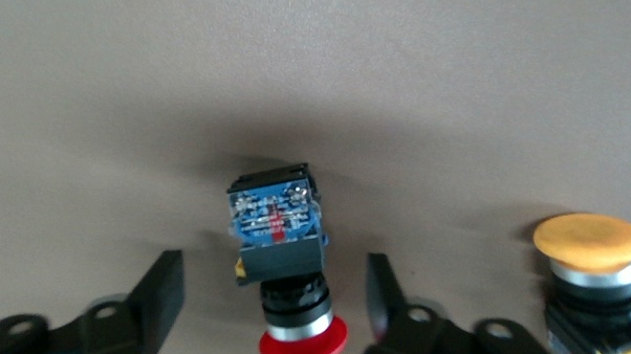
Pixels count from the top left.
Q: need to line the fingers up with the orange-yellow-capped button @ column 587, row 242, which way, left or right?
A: Pretty sure it's right.
